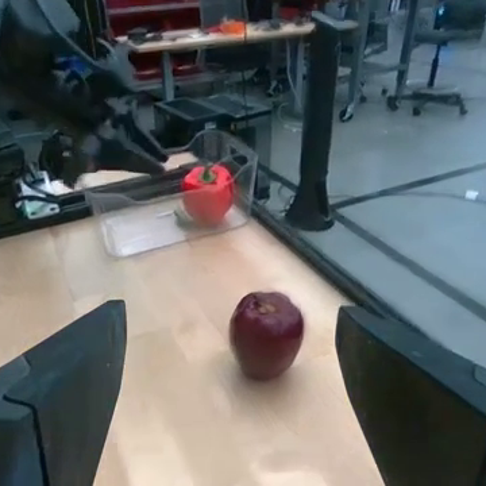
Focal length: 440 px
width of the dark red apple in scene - 6.6 cm
